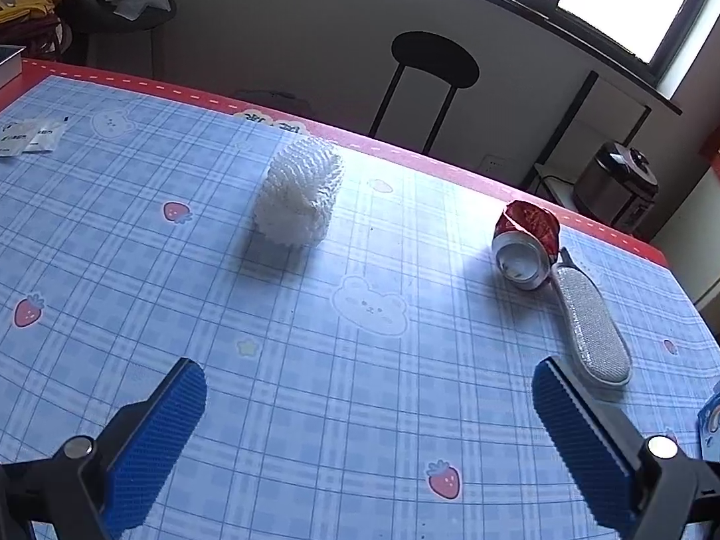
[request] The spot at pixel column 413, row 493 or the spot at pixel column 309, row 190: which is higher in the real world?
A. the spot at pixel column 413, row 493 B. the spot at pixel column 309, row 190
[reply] B
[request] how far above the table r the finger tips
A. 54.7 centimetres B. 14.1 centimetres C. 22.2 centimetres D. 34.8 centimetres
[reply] B
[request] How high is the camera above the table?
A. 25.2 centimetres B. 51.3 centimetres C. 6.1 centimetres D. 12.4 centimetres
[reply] A
